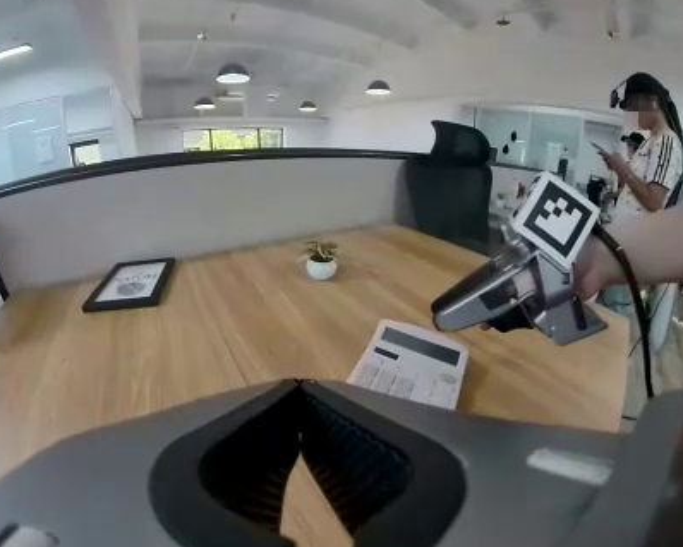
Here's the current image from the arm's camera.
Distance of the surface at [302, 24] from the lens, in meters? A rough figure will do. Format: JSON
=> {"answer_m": 3.70}
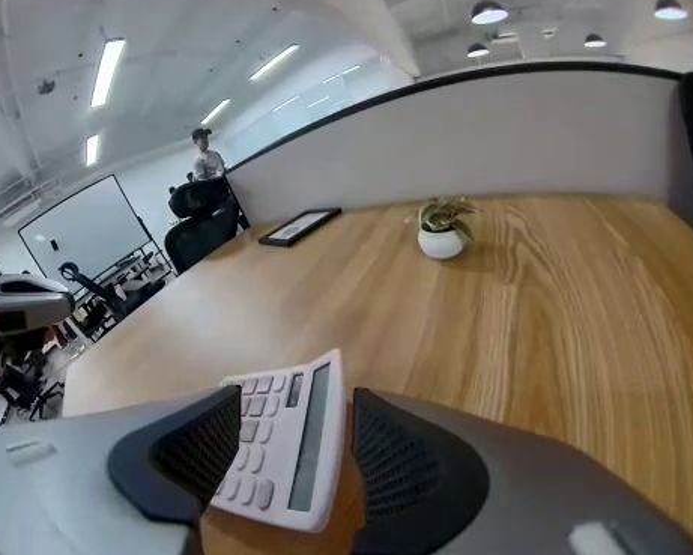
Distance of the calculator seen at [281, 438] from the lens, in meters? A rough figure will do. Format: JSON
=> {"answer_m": 0.13}
